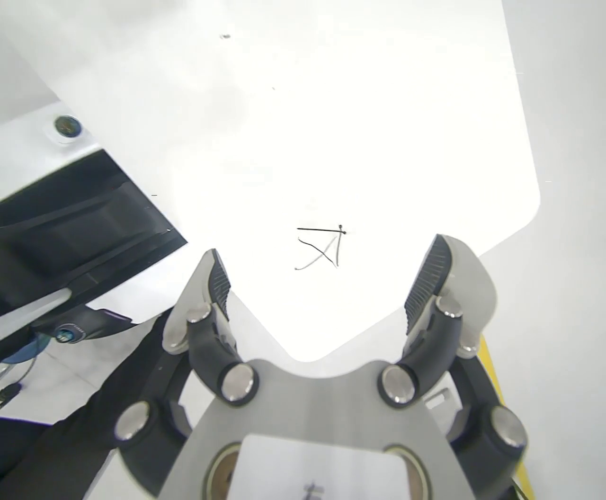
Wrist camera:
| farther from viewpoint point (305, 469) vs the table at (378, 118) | The table at (378, 118). |
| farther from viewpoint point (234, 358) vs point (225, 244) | Point (225, 244). |
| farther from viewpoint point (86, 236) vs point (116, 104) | Point (86, 236). |
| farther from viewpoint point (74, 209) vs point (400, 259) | Point (74, 209). |
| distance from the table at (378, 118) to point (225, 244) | 31.3 cm. |
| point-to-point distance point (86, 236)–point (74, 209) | 7.5 cm. |
